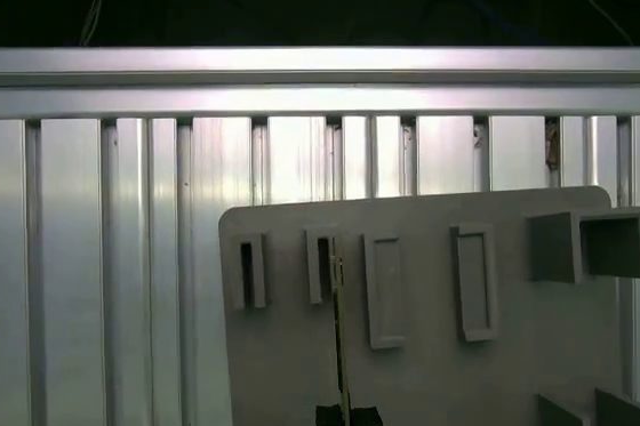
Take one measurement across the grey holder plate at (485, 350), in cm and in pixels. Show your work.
True size ≈ 20.6 cm
Edge pixels: (229, 358), (619, 336)
Size in the image = √((619 − 229)² + (358 − 336)²) = 391 px
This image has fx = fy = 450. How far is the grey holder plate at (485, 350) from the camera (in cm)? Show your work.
Depth = focal length × true size / size in the image = 450 × 20.6 / 391 = 23.7 cm
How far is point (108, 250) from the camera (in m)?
0.240
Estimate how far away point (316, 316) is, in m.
0.232
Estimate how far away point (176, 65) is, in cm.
23.7
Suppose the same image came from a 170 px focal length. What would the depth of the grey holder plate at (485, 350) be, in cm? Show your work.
Depth = focal length × true size / size in the image = 170 × 20.6 / 391 = 9.0 cm
